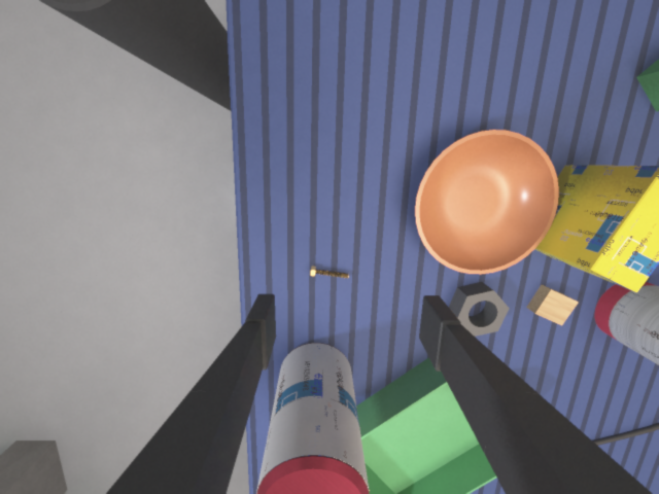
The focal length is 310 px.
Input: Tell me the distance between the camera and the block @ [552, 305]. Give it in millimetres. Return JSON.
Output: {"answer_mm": 271}
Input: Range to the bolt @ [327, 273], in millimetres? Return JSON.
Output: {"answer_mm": 265}
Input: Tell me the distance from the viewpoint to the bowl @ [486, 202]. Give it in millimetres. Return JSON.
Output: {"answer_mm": 254}
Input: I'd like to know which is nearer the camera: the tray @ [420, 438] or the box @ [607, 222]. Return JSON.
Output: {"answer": "box"}
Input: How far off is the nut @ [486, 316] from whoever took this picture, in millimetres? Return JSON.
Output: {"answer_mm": 275}
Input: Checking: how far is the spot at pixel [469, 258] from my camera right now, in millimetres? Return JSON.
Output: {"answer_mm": 254}
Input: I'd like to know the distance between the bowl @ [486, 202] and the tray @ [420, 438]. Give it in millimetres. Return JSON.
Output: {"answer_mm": 241}
